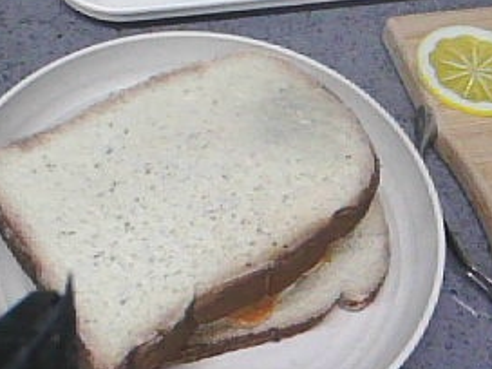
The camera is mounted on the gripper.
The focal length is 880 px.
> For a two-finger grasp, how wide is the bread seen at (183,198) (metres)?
0.138
